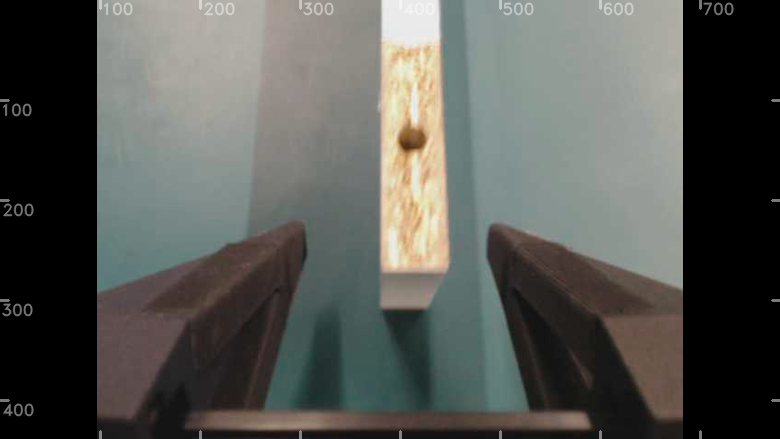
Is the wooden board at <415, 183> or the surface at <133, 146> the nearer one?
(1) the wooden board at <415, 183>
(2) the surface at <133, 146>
1
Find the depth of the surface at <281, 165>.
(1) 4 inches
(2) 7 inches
2
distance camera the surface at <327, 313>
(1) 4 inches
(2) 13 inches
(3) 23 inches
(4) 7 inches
4
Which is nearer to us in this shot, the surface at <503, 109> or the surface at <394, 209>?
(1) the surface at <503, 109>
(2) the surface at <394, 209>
2
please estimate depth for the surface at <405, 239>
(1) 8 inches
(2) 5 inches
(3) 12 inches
2
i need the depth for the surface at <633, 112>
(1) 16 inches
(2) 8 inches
2
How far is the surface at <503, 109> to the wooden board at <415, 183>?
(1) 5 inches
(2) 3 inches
2
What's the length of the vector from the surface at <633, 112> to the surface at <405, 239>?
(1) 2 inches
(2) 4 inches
2
